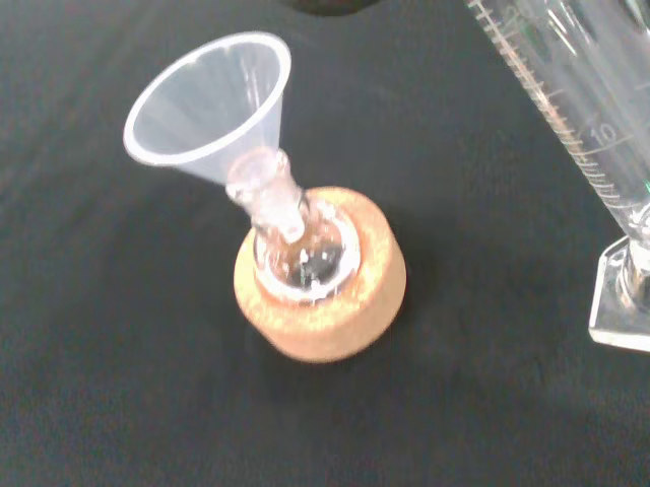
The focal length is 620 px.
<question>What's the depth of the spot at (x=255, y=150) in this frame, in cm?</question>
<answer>About 21.6 cm.</answer>
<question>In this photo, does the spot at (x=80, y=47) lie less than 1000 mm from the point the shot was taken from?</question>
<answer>Yes.</answer>
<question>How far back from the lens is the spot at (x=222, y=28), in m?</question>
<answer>About 0.472 m.</answer>
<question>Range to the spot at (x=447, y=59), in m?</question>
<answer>About 0.376 m.</answer>
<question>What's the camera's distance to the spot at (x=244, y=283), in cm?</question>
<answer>About 29.3 cm.</answer>
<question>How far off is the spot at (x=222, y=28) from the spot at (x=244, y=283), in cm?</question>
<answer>About 25.8 cm.</answer>
